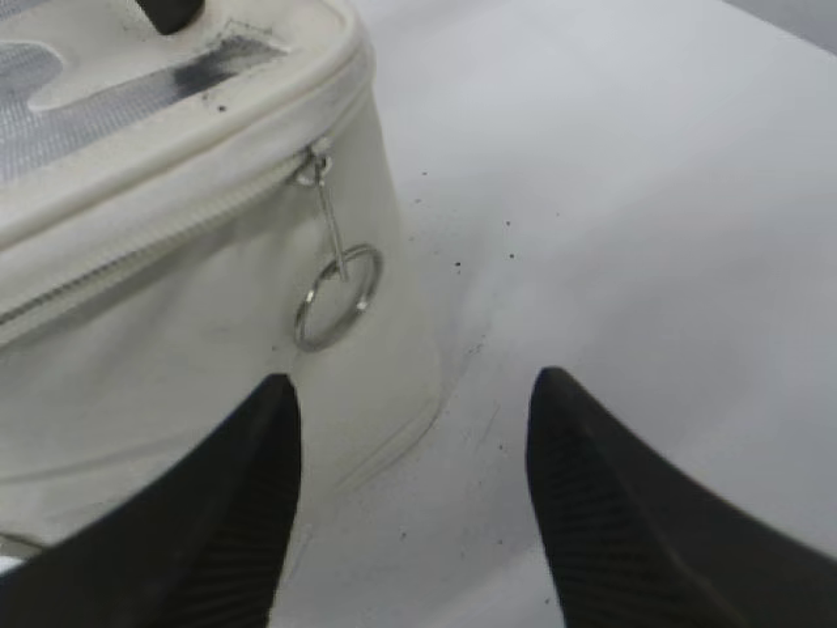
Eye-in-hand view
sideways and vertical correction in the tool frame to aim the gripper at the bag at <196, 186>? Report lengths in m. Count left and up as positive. (0.038, 0.043)
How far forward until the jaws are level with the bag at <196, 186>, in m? 0.013
